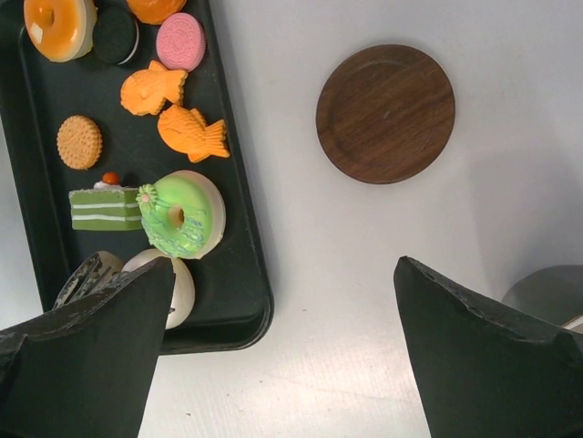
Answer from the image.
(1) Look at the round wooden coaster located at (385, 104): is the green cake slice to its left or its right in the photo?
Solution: left
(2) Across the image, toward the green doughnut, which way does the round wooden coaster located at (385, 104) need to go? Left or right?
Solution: left
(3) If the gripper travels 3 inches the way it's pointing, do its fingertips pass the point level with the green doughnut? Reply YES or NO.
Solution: NO
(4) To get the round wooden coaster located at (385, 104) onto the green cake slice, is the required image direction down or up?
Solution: down
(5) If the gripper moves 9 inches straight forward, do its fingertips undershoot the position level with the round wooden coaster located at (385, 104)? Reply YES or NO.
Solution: NO
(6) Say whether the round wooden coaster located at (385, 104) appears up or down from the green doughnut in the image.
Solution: up
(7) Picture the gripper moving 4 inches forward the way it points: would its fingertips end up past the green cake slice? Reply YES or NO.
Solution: NO
